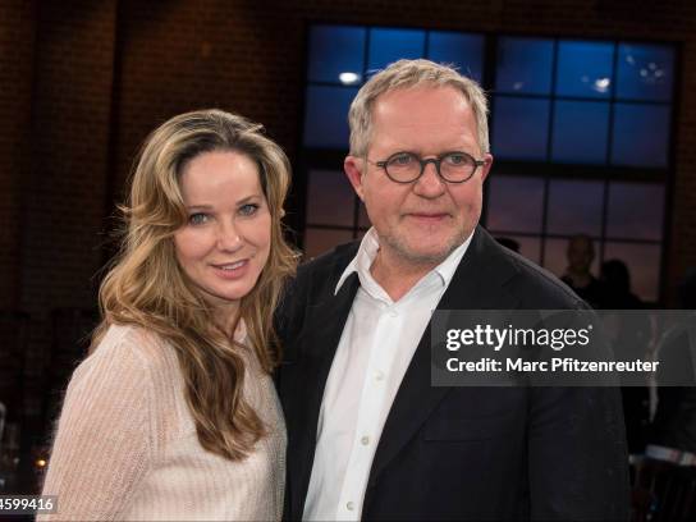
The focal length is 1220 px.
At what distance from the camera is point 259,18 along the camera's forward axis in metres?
10.1

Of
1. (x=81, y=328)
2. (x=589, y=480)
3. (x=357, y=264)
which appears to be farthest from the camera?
(x=81, y=328)

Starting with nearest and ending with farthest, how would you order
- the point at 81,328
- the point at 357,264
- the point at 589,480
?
1. the point at 589,480
2. the point at 357,264
3. the point at 81,328

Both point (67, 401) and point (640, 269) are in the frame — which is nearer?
point (67, 401)

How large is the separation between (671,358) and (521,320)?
319cm

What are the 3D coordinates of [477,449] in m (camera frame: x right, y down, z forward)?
(0.22, 0.32, 2.04)

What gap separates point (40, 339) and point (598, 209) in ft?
15.3

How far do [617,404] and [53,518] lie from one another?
0.97 metres

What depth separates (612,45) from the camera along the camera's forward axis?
9986mm

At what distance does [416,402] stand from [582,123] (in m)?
8.21

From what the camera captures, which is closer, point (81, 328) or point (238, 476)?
point (238, 476)

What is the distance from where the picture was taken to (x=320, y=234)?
10.2 meters

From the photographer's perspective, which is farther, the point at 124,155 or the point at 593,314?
the point at 124,155

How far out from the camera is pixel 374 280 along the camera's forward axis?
7.66 feet

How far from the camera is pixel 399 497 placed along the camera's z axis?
2.08 metres

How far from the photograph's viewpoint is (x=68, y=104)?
9.58 meters

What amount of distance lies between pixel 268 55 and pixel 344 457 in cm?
815

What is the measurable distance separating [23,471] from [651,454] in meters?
2.58

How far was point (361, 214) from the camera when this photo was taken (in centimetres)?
1016

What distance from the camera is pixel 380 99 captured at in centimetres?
225

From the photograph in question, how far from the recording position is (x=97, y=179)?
381 inches

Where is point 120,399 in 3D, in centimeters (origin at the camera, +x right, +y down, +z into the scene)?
(-39, 24, 207)

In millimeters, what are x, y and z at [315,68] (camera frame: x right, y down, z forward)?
(-271, -1600, 10128)
